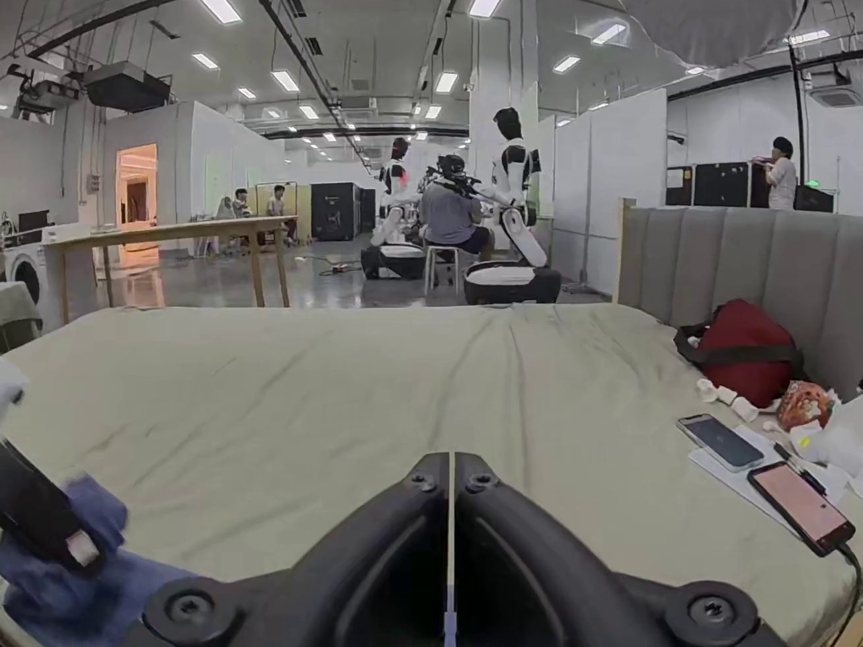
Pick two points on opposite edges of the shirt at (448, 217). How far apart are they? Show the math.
Actual size ≈ 49.3 cm
Opposite edges: (420, 208), (474, 226)
Size in pixels = √((474 - 420)² + (226 - 208)²) = 57 px
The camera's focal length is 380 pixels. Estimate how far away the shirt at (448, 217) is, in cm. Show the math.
Distance from the camera = focal length × actual size / size in pixels = 380 × 49.3 / 57 = 328.7 cm
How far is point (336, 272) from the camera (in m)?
4.411
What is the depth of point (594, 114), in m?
3.073
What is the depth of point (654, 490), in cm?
35.8
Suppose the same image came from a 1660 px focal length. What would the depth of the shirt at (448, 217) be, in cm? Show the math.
Distance from the camera = focal length × actual size / size in pixels = 1660 × 49.3 / 57 = 1435.8 cm
